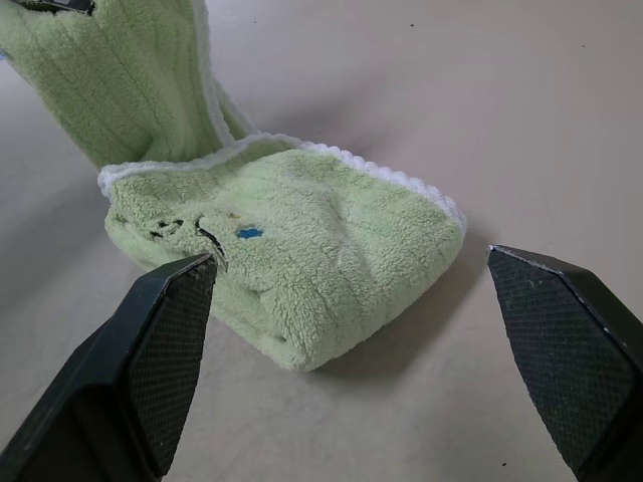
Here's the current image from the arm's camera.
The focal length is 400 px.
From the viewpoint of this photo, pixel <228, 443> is 0.142 m away.
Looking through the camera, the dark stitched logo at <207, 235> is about 0.159 m away.
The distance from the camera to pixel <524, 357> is 0.086 m.
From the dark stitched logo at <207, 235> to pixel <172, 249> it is 0.016 m.
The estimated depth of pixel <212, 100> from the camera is 0.222 m.
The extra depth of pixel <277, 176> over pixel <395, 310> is 0.047 m.
